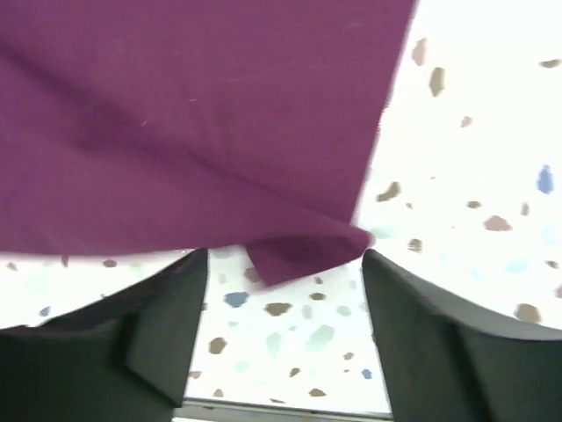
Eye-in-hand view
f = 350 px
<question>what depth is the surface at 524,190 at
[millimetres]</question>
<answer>The distance from the camera to the surface at 524,190 is 241 mm.</answer>
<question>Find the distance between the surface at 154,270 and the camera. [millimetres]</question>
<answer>In this image, the depth of the surface at 154,270 is roughly 261 mm.</answer>
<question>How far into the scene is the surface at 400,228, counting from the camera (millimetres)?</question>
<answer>The distance from the camera to the surface at 400,228 is 249 mm.</answer>
